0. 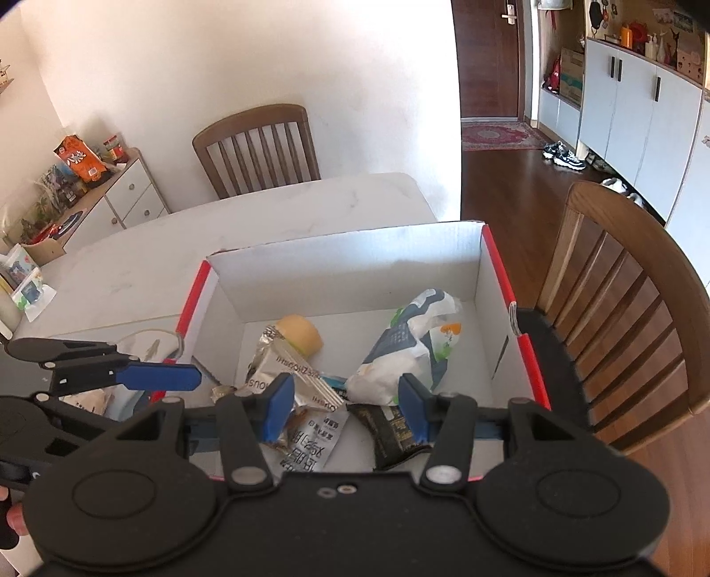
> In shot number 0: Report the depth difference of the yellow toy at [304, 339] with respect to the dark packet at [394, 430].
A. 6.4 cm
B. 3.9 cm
A
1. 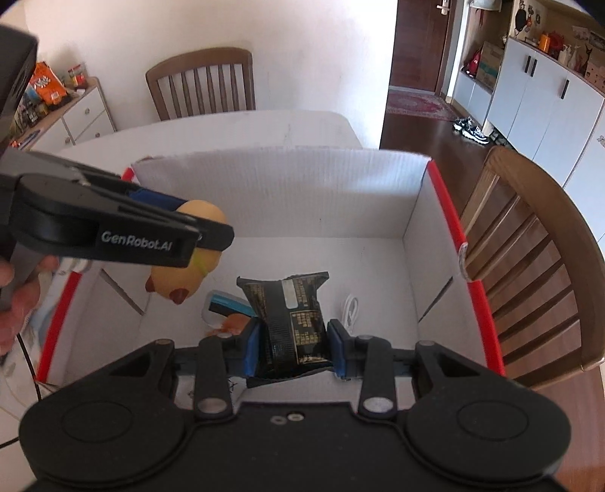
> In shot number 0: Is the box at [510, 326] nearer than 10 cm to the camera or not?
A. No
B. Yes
A
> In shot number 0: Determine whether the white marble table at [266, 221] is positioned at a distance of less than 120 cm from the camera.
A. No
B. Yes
B
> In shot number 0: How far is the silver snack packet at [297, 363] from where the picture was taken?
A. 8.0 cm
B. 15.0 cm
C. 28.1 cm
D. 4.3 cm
C
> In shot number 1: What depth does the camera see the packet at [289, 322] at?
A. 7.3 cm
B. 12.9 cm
B
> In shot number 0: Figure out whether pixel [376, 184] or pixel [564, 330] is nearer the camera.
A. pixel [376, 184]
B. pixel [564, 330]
A
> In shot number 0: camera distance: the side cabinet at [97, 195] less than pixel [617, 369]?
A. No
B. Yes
A
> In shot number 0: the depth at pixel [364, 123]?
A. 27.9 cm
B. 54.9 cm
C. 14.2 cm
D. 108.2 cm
D
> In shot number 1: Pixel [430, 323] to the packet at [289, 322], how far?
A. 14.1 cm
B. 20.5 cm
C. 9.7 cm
A
